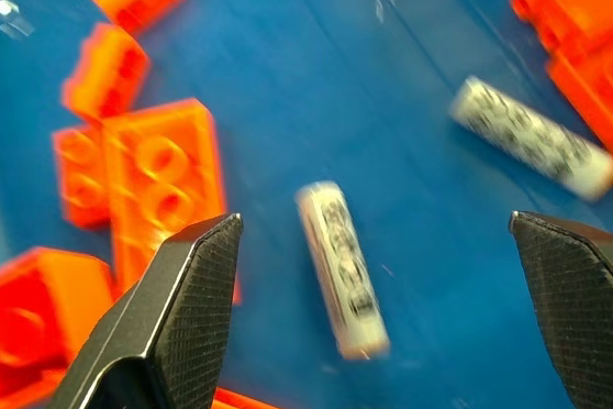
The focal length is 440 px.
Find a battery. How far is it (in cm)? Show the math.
Location: (335, 251)
Edge pixels: (319, 277), (364, 264)
Apparent size = sqrt((364 - 319)^2 + (277 - 264)^2) = 47 px
Actual size ≈ 1.3 cm
Depth = focal length * actual size / apparent size = 440 * 1.3 / 47 = 12.2 cm
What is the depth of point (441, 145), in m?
0.139
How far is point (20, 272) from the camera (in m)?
0.103
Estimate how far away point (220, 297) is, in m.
0.083
